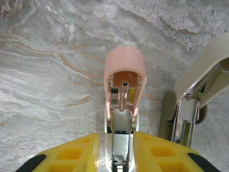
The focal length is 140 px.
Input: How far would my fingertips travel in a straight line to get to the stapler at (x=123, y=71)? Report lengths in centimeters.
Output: The stapler at (x=123, y=71) is 5 cm away.
